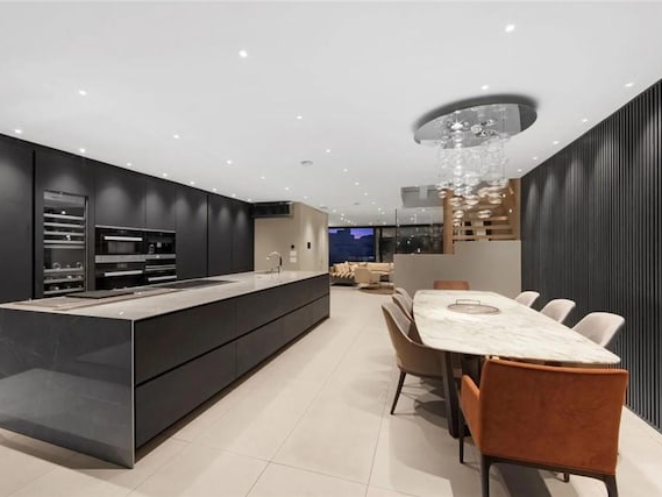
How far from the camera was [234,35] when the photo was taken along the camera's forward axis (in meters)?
2.22

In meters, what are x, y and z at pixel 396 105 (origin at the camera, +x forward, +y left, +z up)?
(3.37, -0.67, 1.49)

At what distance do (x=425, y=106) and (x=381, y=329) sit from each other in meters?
3.91

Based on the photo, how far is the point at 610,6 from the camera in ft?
6.61

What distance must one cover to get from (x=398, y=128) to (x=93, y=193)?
4.76 meters

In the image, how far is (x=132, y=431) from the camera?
207 centimetres

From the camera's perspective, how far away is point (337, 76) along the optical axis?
9.13 feet

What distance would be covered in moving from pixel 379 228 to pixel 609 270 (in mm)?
14482

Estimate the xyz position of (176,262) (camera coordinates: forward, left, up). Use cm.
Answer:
(679, 332, -30)

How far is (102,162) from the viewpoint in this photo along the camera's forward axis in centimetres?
514

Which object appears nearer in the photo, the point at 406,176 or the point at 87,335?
the point at 87,335

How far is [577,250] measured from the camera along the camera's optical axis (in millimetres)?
4389

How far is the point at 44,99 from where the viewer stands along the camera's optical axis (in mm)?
3012

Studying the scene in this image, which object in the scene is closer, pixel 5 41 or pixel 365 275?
pixel 5 41

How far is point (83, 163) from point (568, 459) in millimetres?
6347

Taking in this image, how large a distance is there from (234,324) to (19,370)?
5.38 ft

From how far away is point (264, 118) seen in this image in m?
3.63

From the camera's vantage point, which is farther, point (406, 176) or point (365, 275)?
point (365, 275)

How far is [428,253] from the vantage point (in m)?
7.93

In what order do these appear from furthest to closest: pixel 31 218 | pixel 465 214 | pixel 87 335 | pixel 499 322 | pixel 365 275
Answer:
pixel 365 275 → pixel 465 214 → pixel 31 218 → pixel 499 322 → pixel 87 335

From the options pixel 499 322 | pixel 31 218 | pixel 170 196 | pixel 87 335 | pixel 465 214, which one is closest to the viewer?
pixel 87 335

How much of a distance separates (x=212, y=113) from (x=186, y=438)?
10.2 ft

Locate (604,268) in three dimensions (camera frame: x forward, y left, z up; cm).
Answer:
(378, -313, -23)
